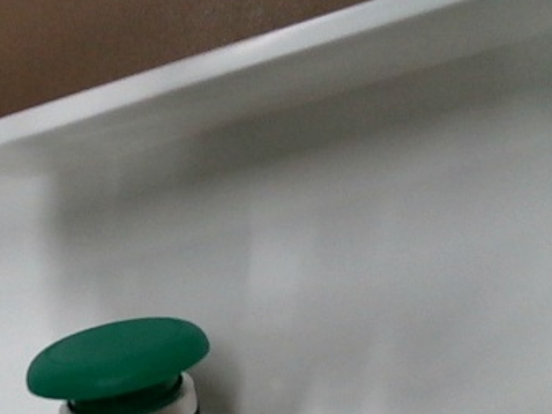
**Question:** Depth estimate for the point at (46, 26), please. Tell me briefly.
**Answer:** 0.248 metres, roughly.

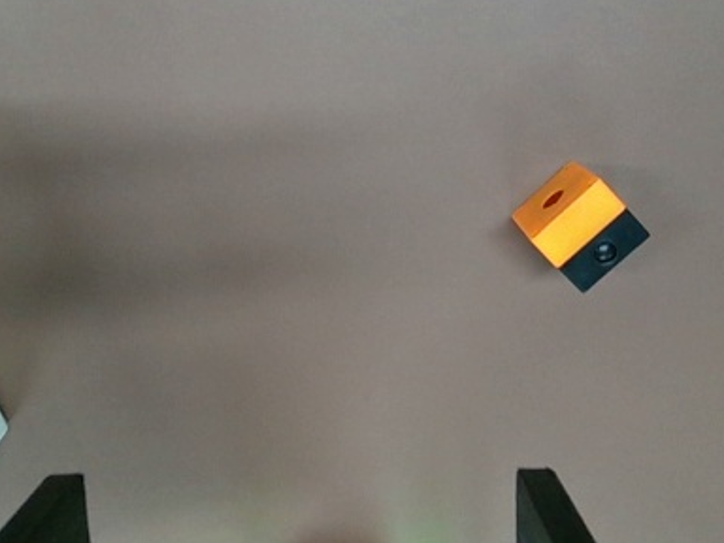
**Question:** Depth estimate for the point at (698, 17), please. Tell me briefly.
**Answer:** 0.584 metres, roughly.

